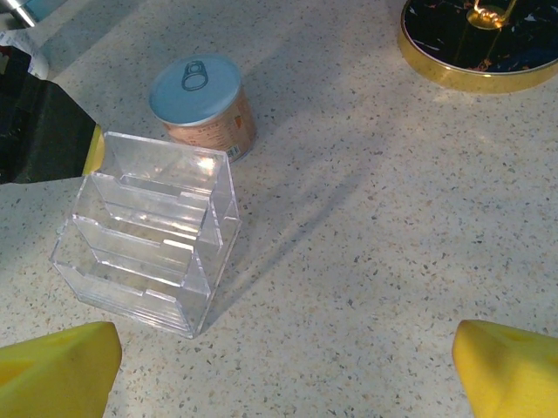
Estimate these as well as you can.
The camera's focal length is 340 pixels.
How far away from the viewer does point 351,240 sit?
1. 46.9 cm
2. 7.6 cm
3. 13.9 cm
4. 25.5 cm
4
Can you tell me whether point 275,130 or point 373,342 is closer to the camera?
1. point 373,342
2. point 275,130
1
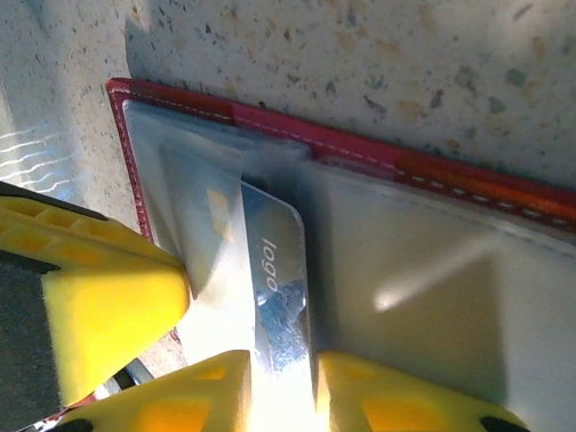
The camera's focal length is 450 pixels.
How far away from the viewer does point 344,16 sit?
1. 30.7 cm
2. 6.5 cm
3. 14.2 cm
2
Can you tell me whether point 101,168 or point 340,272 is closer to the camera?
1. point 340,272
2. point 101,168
1
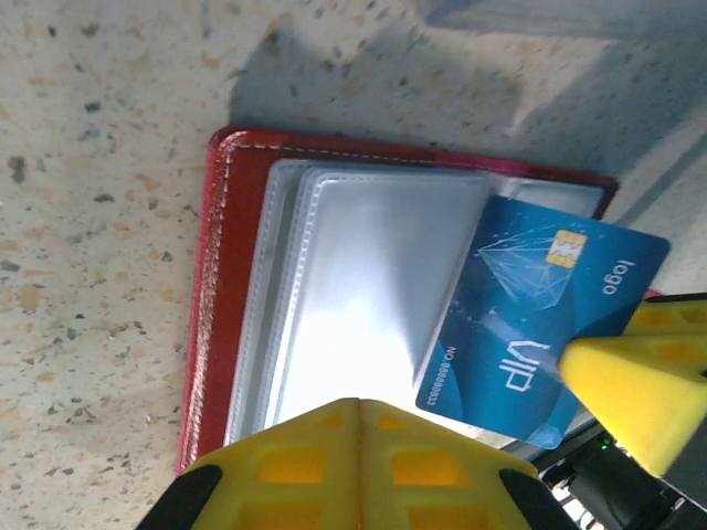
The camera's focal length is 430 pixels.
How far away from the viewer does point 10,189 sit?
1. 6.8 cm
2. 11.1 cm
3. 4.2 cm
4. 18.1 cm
1
